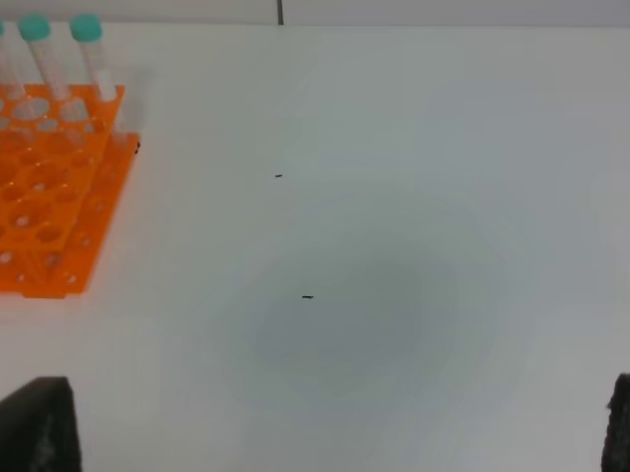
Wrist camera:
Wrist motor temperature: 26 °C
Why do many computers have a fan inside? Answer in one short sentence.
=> The fan moves air to keep the parts from overheating.
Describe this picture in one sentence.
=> An orange rack holding a few clear tubes with teal caps stands at the left of a mostly bare, pale tabletop, with dark gripper parts showing at the lower corners.
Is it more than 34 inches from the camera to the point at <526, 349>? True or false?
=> false
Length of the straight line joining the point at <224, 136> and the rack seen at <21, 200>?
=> 7 inches
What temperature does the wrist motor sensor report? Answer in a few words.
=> 26 °C
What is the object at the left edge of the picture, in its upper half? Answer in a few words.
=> An orange tube rack
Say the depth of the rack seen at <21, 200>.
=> 18 inches
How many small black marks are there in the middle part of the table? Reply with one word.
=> Two
